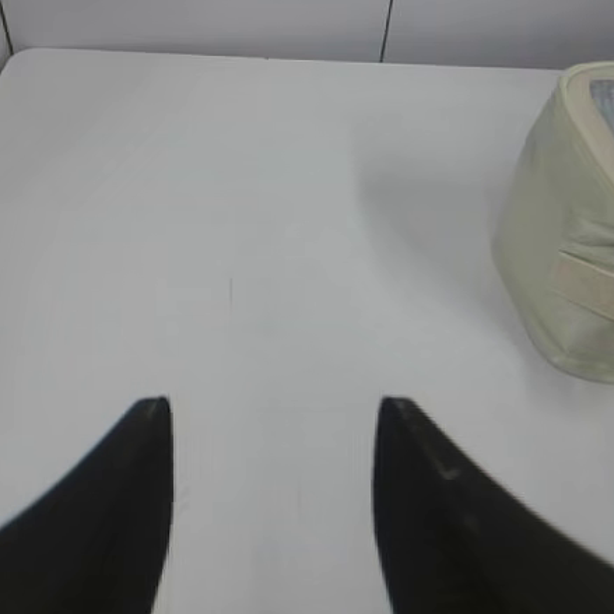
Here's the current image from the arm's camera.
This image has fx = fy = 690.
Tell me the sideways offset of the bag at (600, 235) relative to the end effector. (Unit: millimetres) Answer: Laterally, the bag at (600, 235) lies away from the gripper tips by 179 millimetres to the right.
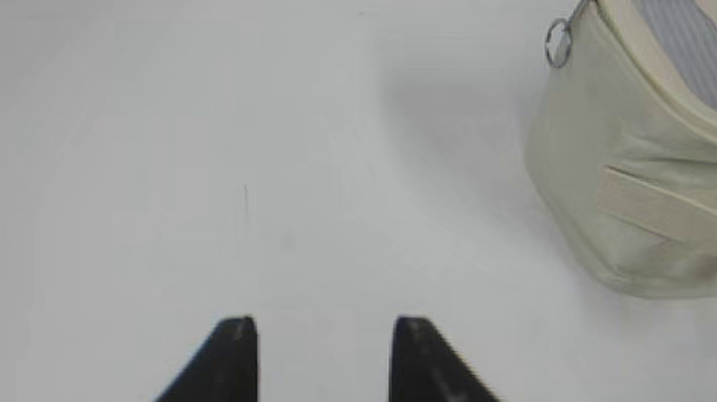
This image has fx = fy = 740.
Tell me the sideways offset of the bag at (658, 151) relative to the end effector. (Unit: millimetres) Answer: Laterally, the bag at (658, 151) lies away from the gripper tips by 171 millimetres to the right.
